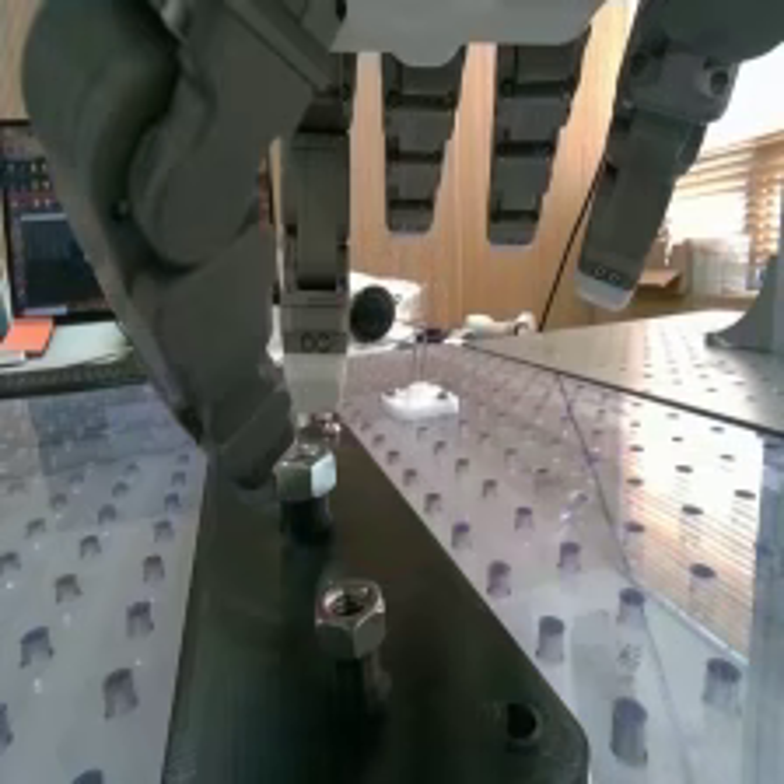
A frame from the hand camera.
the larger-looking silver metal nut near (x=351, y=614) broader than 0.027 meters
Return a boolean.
false
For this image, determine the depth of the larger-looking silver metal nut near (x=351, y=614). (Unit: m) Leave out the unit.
0.092
